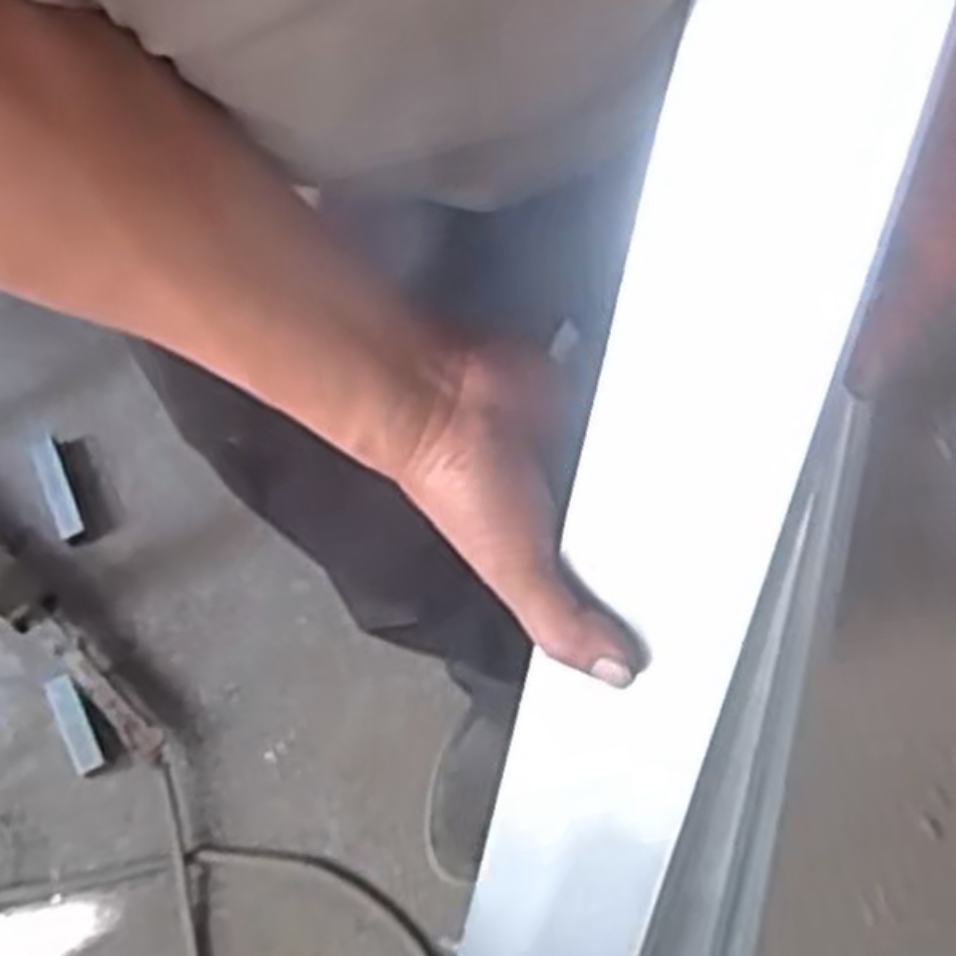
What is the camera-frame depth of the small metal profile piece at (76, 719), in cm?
124.0
